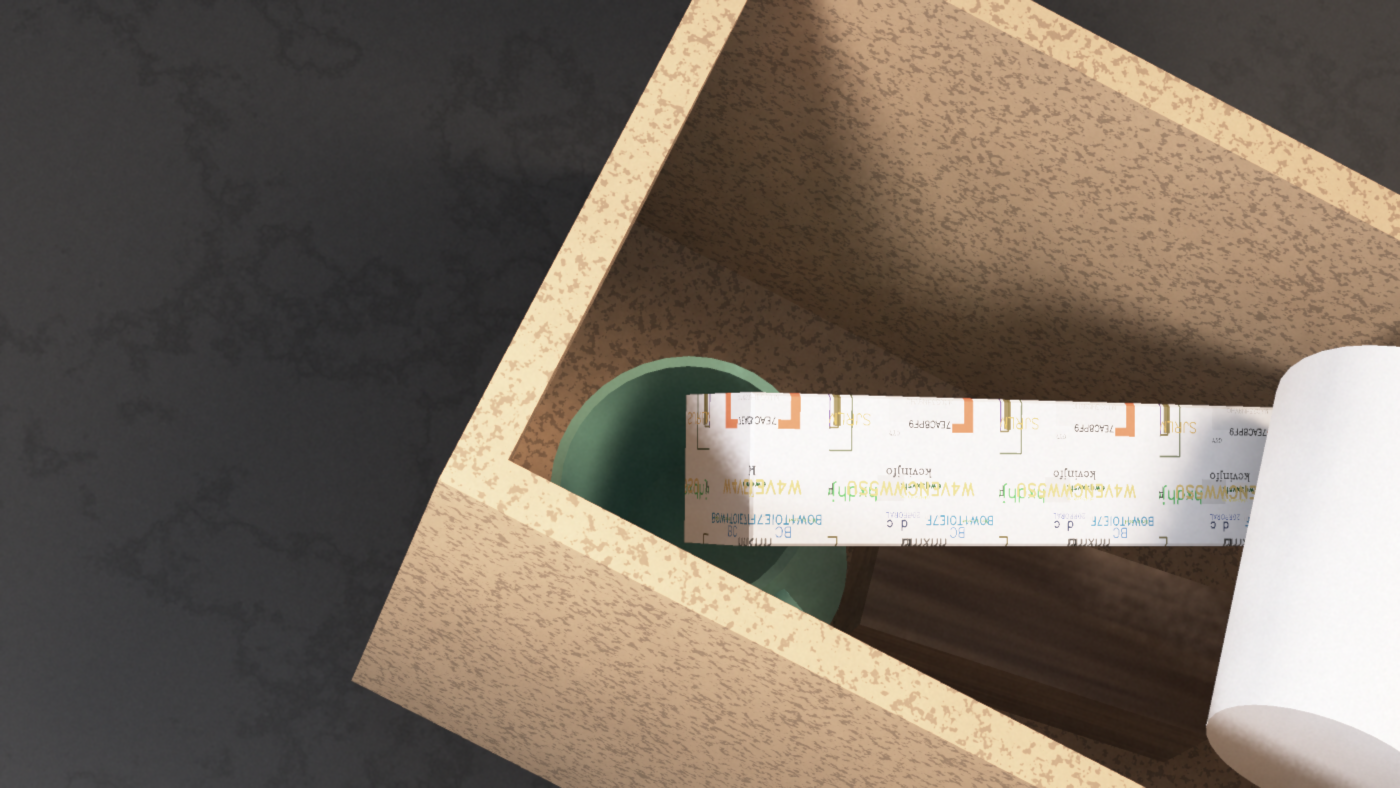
[INFO] line length the box seen at 967,471 to the surface at 1277,382: 14.3 cm
[INFO] the block seen at 1049,635 camera depth: 88.8 cm
[INFO] larger camera distance the box seen at 967,471 or the surface at 711,149: the surface at 711,149
